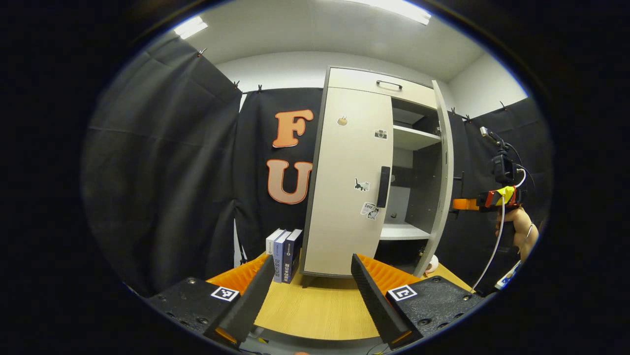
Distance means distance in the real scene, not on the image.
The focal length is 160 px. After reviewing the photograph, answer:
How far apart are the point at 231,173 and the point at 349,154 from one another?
2.932ft

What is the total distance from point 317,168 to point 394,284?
0.46 metres

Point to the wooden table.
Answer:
(315, 310)

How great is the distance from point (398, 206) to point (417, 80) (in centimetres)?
159.0

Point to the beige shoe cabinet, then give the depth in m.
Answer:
(364, 81), 0.514 m

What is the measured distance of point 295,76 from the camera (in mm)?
1125

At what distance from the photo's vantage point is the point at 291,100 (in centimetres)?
108.6

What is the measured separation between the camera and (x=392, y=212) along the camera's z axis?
0.79 meters

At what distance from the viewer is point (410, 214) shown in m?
0.72

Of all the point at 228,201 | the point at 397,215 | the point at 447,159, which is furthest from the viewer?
the point at 228,201

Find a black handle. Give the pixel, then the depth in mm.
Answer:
(385, 187), 464 mm

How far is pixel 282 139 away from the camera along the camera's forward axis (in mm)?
1077

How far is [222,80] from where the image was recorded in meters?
0.74

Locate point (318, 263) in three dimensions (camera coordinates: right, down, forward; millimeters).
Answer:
(17, 364, 531)

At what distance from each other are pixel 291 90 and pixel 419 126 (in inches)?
39.46

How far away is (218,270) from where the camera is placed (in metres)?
0.79

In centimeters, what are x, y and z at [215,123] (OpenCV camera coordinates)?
(-63.6, -41.3, 81.3)

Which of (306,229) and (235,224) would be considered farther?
(235,224)

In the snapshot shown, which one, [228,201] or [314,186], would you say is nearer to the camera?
[314,186]

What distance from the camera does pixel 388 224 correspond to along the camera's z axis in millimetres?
711
